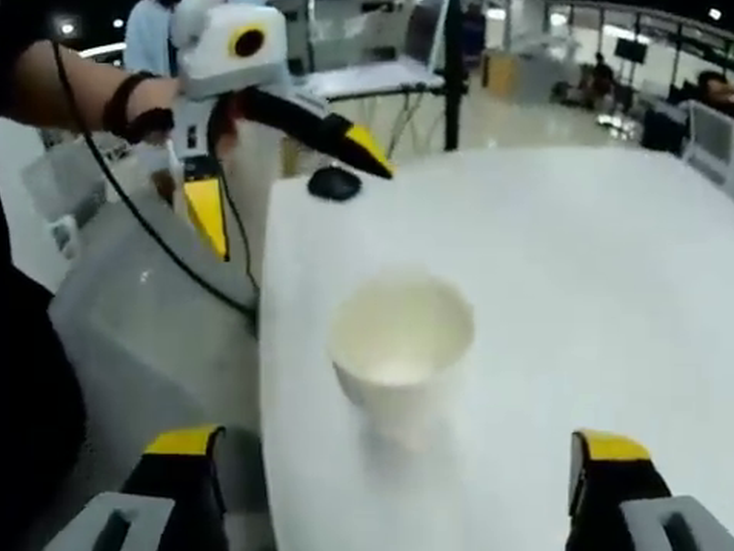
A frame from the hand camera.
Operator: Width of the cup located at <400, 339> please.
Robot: 7.0 cm
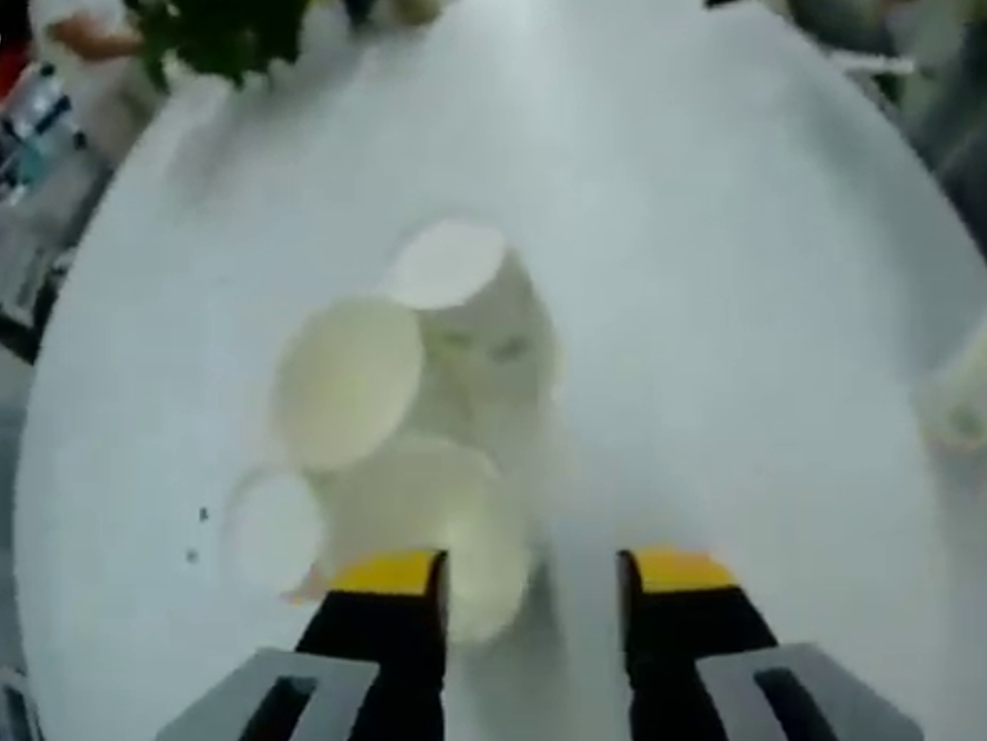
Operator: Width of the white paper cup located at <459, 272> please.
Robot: 4.9 cm
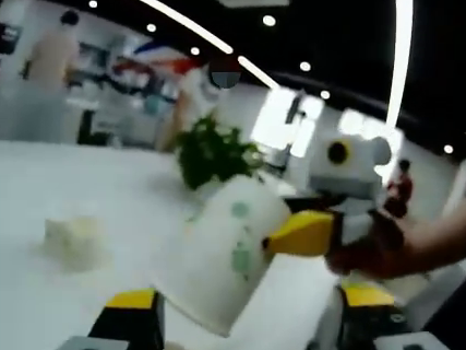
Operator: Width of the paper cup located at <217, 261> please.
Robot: 4.9 cm
